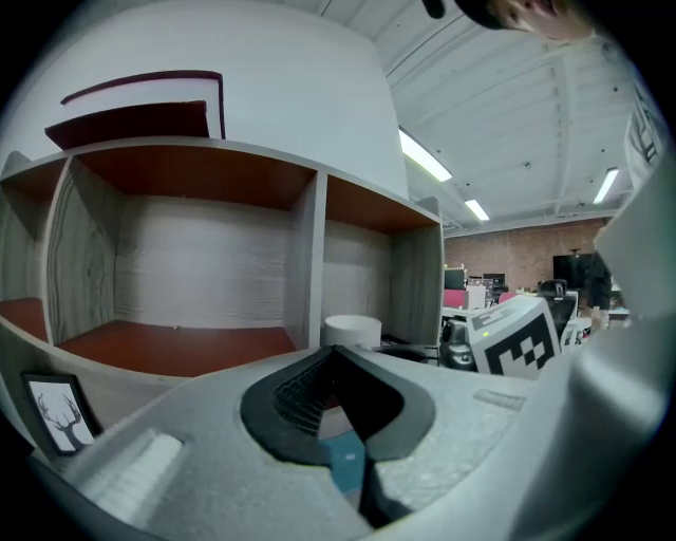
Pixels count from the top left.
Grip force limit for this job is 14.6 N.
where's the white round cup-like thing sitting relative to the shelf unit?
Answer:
in front of its right-hand compartment
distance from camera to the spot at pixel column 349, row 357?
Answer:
Around 8.8 centimeters
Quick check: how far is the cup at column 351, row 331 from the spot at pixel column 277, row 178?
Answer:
Around 20.5 centimeters
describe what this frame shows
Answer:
A wide-angle view past a dark gripper toward a grey wood-grain shelf unit with reddish-brown surfaces, with an office area and a brick wall off to the right.
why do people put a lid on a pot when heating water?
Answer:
It traps heat and steam so the water boils faster.
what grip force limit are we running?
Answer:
The grip force limit is 14.6 N.
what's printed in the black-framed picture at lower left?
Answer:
a dark branching shape on white
